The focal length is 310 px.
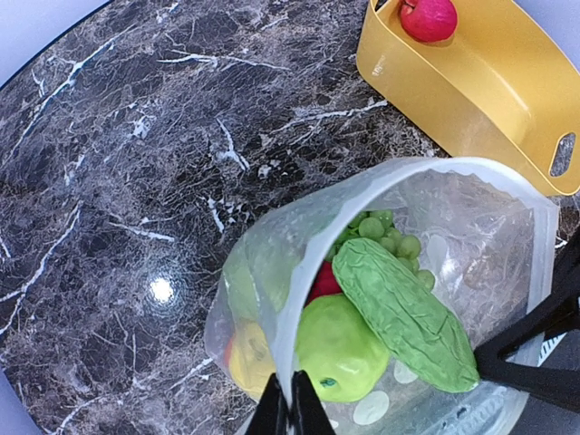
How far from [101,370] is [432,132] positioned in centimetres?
48.7

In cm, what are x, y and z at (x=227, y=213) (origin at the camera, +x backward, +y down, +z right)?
(-33.0, -0.6, -5.9)

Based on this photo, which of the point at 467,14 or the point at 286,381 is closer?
the point at 286,381

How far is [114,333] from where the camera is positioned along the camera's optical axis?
1.023 ft

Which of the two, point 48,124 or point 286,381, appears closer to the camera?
point 286,381

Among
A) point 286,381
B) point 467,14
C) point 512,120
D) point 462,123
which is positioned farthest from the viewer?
point 512,120

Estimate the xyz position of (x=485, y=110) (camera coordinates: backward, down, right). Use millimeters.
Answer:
(-353, -152, 284)

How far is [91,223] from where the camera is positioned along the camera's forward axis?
32.2cm

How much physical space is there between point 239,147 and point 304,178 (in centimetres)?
7.9

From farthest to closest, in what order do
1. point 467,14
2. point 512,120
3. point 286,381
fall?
1. point 512,120
2. point 467,14
3. point 286,381

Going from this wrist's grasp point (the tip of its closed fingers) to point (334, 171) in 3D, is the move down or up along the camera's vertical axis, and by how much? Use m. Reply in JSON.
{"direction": "up", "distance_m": 0.106}

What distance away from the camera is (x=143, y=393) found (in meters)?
0.306

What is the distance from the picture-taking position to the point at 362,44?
29.3 cm

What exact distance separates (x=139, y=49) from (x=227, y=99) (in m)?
0.155

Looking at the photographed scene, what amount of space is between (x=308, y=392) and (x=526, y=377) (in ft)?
0.347

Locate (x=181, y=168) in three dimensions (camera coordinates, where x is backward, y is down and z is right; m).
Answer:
(-0.332, -0.057, -0.112)

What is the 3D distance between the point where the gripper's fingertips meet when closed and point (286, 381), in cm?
1.7

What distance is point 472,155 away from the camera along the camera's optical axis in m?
0.297

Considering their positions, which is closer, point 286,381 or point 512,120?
point 286,381

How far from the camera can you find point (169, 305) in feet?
1.043

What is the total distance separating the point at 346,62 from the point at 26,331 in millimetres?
555

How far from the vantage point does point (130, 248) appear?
322mm

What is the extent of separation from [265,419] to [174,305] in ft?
0.924

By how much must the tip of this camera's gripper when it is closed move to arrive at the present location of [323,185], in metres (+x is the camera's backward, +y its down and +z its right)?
(-0.244, -0.091, 0.042)

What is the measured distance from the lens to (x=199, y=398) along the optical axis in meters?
0.309

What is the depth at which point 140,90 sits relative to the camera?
1.111 feet

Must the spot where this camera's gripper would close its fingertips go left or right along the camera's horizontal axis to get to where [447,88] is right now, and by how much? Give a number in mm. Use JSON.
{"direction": "right", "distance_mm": 147}
